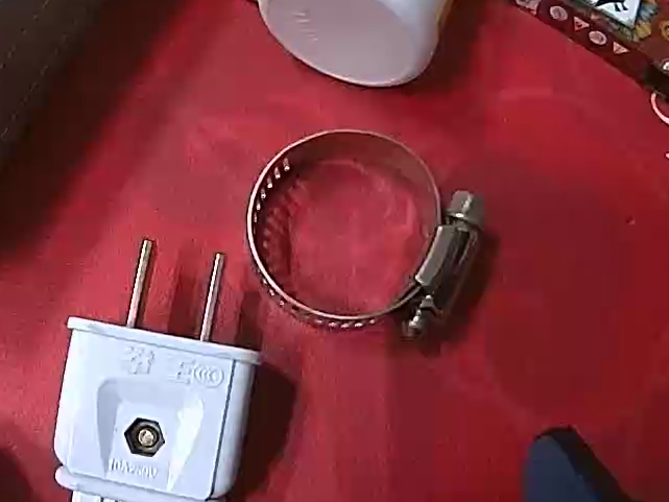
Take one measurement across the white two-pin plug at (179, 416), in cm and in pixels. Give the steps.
Real span ≈ 2.8 cm
Endpoints: (61, 393), (243, 430)
Span in pixels = √((243 − 61)² + (430 − 393)²) = 186 px
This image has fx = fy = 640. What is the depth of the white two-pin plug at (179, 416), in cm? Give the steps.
Depth = focal length × real span / span in pixels = 640 × 2.8 / 186 = 9.6 cm
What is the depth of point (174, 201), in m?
0.114
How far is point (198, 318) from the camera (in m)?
0.107
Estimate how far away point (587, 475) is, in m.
0.083
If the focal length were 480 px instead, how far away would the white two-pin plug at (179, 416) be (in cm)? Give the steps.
Depth = focal length × real span / span in pixels = 480 × 2.8 / 186 = 7.2 cm
